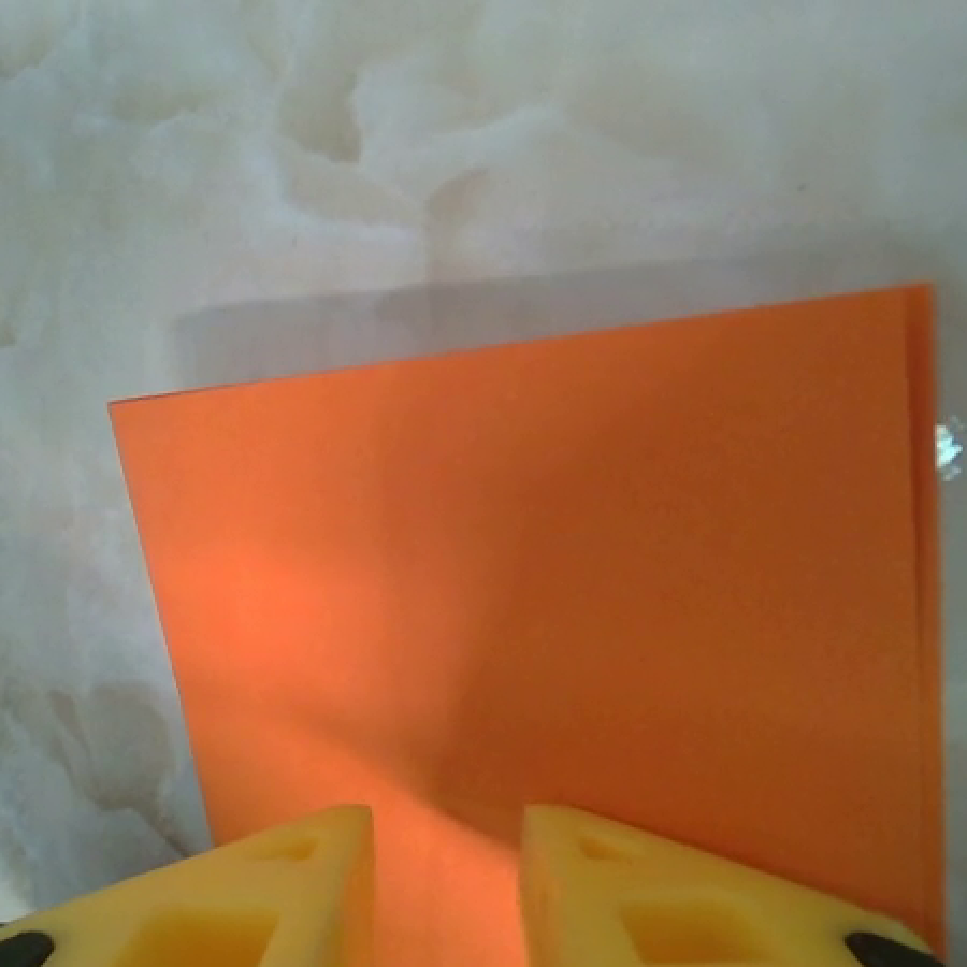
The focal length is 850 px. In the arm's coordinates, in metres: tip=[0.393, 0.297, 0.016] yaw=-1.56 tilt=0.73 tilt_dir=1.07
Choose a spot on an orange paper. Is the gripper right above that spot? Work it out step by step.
Orange paper: at (615, 570)
Going straight down, the gripper lands at: (479, 827)
Gap right in the image ~ 0.018 m
Gap up in the image ~ 0.032 m
Image right, in the arm's axes = (cos(yaw), sin(yaw)) = (cos(-1.56), sin(-1.56)) = (0.011, -1.000)
Image up, in the arm's axes = (-sin(yaw), cos(yaw)) = (1.000, 0.011)
Move = gap right * image right + gap up * image up = 0.018 * (0.011, -1.000) + 0.032 * (1.000, 0.011) = (0.032, -0.018) m
Target = tip + move = (0.393, 0.297) + (0.032, -0.018) = (0.425, 0.279) m
Distance to move = sqrt(0.032**2 + (-0.018)**2) = 0.037 m
Lined up (within 0.02 m)? 0.037 >= 0.02, so no
